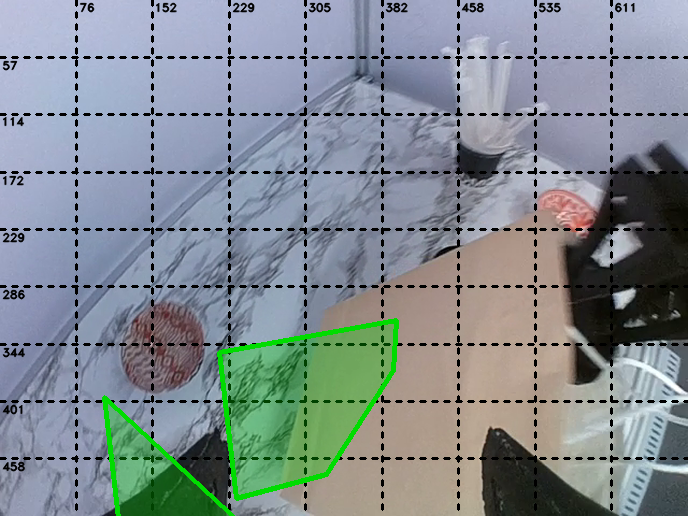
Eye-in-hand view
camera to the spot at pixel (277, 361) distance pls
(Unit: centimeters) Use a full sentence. From where the picture was taken, the spot at pixel (277, 361) is about 43.7 cm away.
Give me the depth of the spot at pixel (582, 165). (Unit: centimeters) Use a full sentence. The distance from the camera to the spot at pixel (582, 165) is 64.9 cm.
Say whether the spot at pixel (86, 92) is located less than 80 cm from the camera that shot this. Yes.
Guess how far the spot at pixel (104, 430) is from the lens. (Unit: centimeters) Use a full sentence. The spot at pixel (104, 430) sits 38.1 cm from the camera.
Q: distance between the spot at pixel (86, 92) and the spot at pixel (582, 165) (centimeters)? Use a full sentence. The vector from the spot at pixel (86, 92) to the spot at pixel (582, 165) has a length of 89.0 cm.
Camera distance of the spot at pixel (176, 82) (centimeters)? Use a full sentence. The spot at pixel (176, 82) sits 46.0 cm from the camera.
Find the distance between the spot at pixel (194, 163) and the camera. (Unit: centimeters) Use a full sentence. The range from the camera to the spot at pixel (194, 163) is 57.3 cm.
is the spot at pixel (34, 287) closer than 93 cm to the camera Yes.
